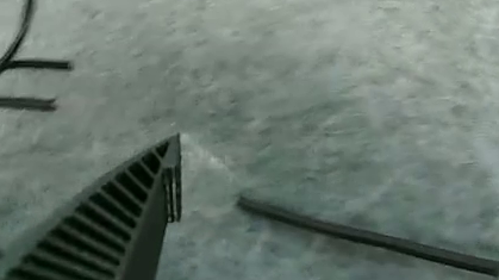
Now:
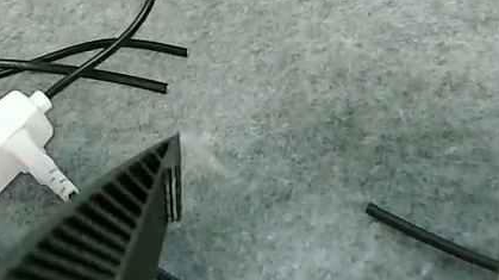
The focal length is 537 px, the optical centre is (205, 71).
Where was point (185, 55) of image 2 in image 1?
[69, 69]
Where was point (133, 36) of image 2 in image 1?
[16, 57]
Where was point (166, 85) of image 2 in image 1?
[53, 101]
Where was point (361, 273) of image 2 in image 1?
[259, 256]
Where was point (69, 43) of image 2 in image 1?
out of view
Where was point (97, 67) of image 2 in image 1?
out of view
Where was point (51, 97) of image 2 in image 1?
out of view
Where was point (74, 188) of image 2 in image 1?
out of view
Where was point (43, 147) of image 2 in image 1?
out of view
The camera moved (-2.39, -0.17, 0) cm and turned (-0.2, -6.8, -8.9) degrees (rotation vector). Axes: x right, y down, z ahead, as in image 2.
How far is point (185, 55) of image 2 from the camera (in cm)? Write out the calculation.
Same point in image 1: (69, 69)
Lens distortion: small
With the camera's turn undone = (69, 69) rotated by (0.2, 6.8, 8.9) degrees = (137, 52)
Disparity in x = 137 - 185 = -48 px
Pixels from centre = 137 - 205 = -68 px
Depth = (focal length · move right - pixels from centre · move ahead) / disparity = (537 · (-2.39) - (-68) · 0) / (-48) = (-1283.43 - 0) / (-48) = -1283.43 / (-48) = 26.7 cm
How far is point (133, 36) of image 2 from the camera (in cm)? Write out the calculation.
Same point in image 1: (16, 57)
Lens distortion: small
With the camera's turn undone = (16, 57) rotated by (0.2, 6.8, 8.9) degrees = (89, 32)
Disparity in x = 89 - 133 = -44 px
Pixels from centre = 89 - 205 = -116 px
Depth = (focal length · move right - pixels from centre · move ahead) / disparity = (537 · (-2.39) - (-116) · 0) / (-44) = (-1283.43 - 0) / (-44) = -1283.43 / (-44) = 29.2 cm
